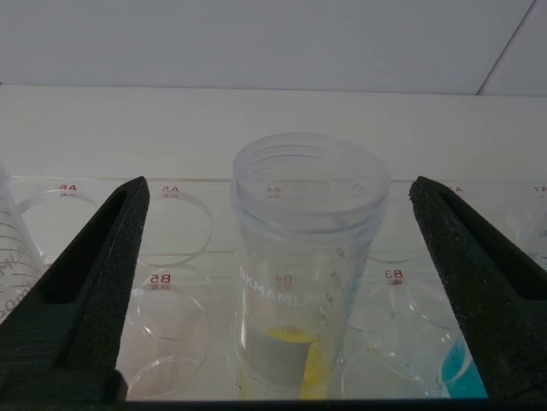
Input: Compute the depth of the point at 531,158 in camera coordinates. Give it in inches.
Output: 15.6 inches
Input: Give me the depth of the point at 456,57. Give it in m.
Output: 0.425 metres
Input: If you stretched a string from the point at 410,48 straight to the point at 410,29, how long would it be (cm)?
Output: 2.2 centimetres
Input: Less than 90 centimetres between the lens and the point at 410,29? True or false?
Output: True
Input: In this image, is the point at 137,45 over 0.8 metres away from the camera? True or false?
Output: False
